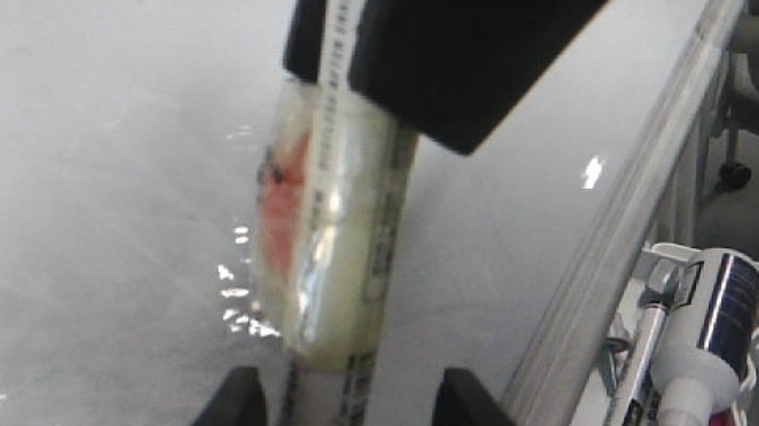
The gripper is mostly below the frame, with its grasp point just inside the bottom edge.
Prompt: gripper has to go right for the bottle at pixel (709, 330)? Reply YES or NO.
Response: YES

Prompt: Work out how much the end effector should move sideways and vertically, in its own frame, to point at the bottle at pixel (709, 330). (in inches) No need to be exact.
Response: 8 inches right; 5 inches down

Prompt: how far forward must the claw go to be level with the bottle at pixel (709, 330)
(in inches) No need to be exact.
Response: approx. 10 inches

